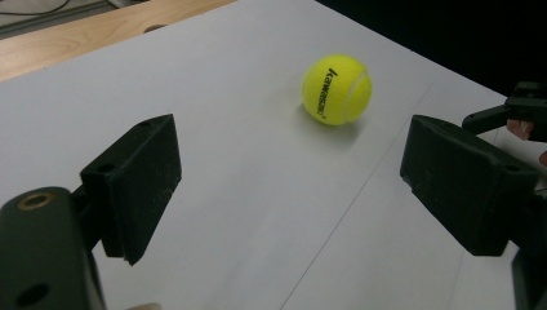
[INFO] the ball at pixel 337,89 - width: 6.2 centimeters
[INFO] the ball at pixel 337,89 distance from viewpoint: 24.2 centimeters
